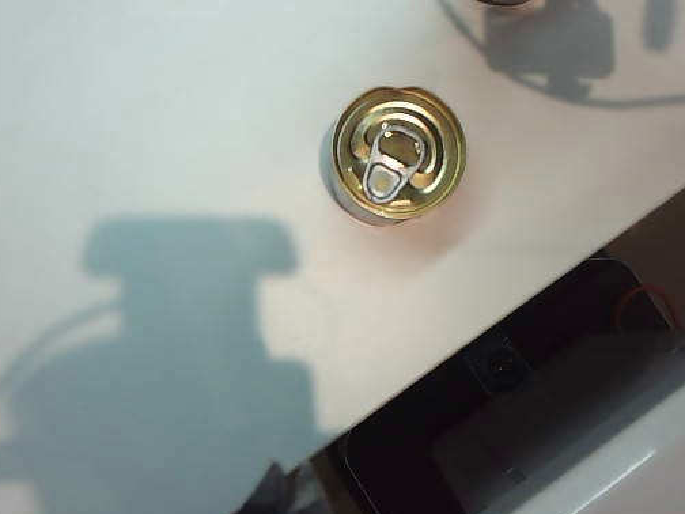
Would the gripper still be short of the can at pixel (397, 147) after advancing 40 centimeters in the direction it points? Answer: nope
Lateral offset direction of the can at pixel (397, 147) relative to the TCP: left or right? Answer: right
